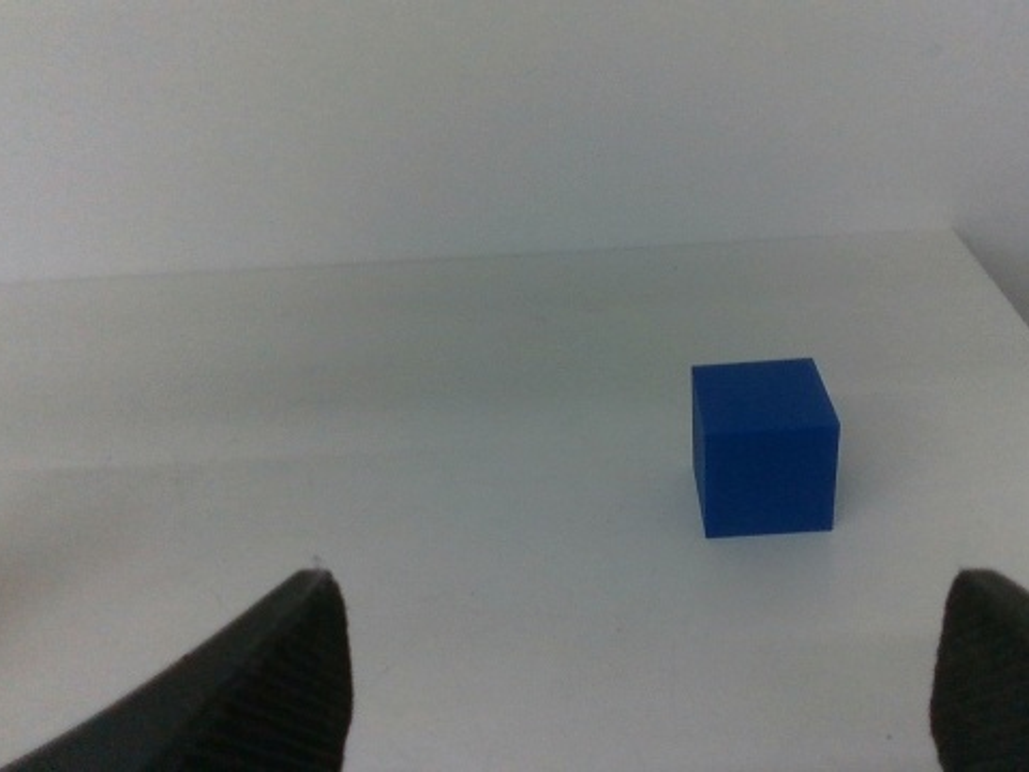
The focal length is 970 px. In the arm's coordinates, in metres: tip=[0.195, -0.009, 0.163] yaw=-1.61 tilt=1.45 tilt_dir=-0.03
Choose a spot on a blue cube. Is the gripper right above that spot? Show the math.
Blue cube: at (766, 421)
Going straight down, the gripper lands: below the image
Error right in the image ~ 0.053 m
Error up in the image ~ 0.223 m
Image right, in the arm's axes = (cos(yaw), sin(yaw)) = (cos(-1.61), sin(-1.61)) = (-0.039, -0.999)
Image up, in the arm's axes = (-sin(yaw), cos(yaw)) = (0.999, -0.039)
Move = error right * image right + error up * image up = 0.053 * (-0.039, -0.999) + 0.223 * (0.999, -0.039) = (0.221, -0.062) m
Goal = tip + move = (0.195, -0.009) + (0.221, -0.062) = (0.416, -0.071) m
Length of the move = sqrt(0.221**2 + (-0.062)**2) = 0.230 m
Lined up (within 0.02 m)? 0.230 >= 0.02, so no
